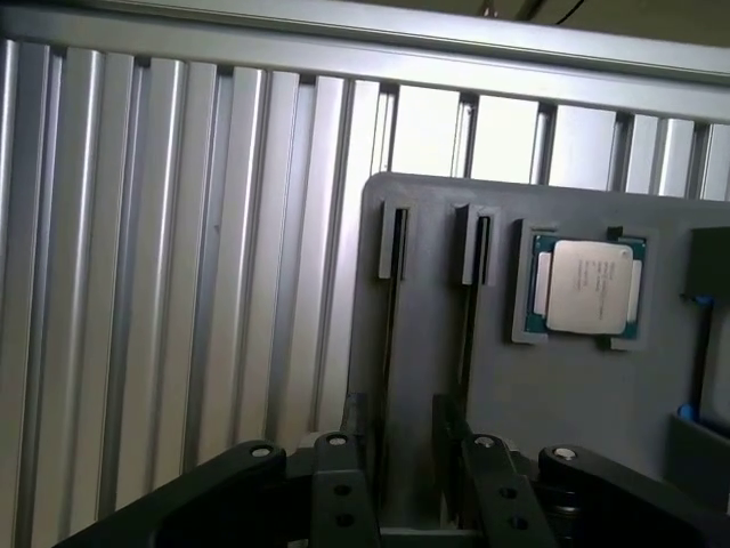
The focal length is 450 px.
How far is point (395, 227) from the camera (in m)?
0.20
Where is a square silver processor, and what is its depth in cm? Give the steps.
Pixel: (589, 293)
Endpoints: (585, 332), (594, 242)
Apparent size = √((594 − 585)² + (332 − 242)²) = 90 px
Actual size ≈ 4.1 cm
Depth = focal length × actual size ÷ apparent size = 450 × 4.1 ÷ 90 = 20.5 cm
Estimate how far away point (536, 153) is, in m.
0.23
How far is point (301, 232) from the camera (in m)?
0.22
